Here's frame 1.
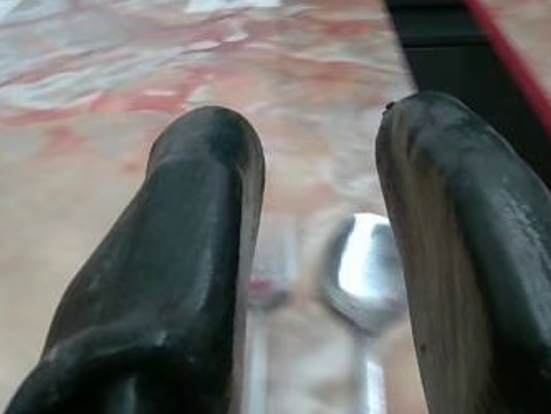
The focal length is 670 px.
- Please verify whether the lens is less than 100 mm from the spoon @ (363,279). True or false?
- False
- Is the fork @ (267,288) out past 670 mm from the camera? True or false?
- False
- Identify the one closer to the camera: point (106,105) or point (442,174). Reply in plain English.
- Should be point (442,174).
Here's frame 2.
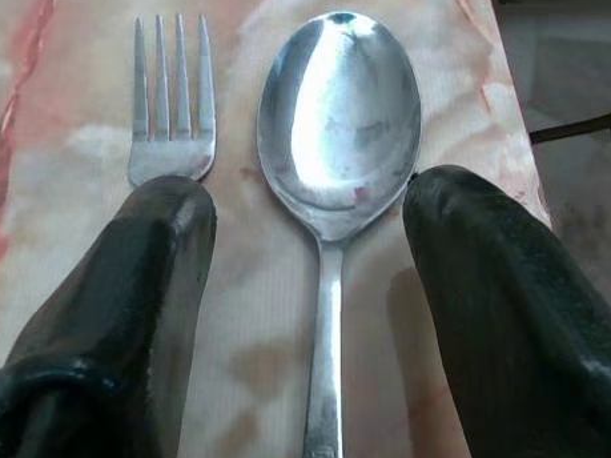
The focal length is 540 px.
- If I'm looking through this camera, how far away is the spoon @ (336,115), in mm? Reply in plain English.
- About 129 mm from the camera.
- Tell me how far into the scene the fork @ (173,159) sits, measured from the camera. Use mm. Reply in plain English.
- 130 mm, roughly.
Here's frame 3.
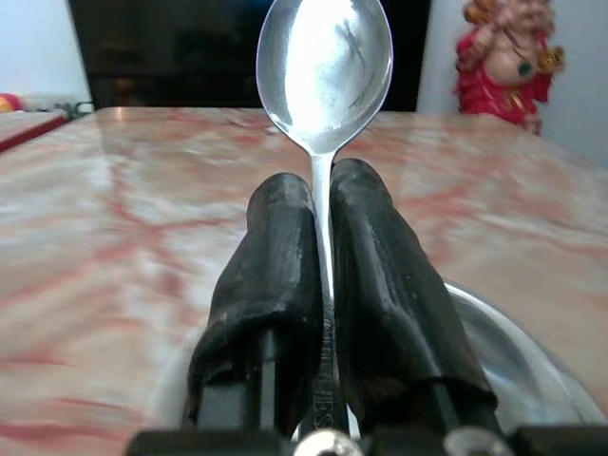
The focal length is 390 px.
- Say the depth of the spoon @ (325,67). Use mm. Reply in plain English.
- Maybe 115 mm.
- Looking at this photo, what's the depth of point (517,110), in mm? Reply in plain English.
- Roughly 1145 mm.
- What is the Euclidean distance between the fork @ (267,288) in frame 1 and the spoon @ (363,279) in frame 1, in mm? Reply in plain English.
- Around 41 mm.
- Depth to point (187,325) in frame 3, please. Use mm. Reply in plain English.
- Around 243 mm.
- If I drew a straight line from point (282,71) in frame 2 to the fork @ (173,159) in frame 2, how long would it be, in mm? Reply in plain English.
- Straight line: 36 mm.
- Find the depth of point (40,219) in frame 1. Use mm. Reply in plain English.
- Point (40,219) in frame 1 sits about 341 mm away.
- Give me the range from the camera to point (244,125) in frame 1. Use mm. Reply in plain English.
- That's 95 mm.
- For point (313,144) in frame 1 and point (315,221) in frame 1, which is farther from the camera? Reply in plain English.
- Point (313,144) in frame 1 is deeper.
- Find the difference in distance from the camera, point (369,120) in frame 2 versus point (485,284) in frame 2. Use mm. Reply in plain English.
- Point (369,120) in frame 2 is farther by 58 mm.
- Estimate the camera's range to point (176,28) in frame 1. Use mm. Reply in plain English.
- The camera is 621 mm from point (176,28) in frame 1.
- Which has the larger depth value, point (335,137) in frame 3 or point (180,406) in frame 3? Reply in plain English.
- Point (180,406) in frame 3 is deeper.
